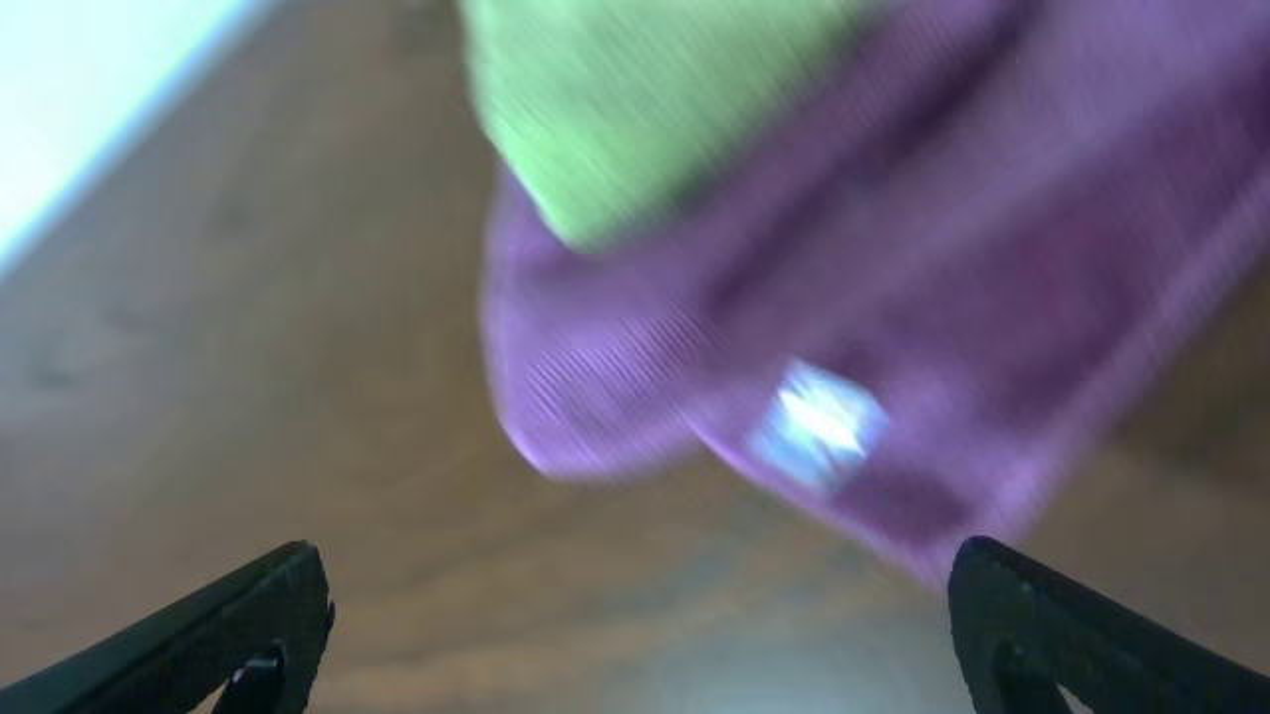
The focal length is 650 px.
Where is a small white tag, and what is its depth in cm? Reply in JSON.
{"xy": [822, 427], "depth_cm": 16.4}
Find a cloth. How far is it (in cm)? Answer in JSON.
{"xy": [973, 240], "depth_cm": 14.6}
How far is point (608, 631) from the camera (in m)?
0.195
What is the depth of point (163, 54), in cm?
35.4
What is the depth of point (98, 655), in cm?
6.2
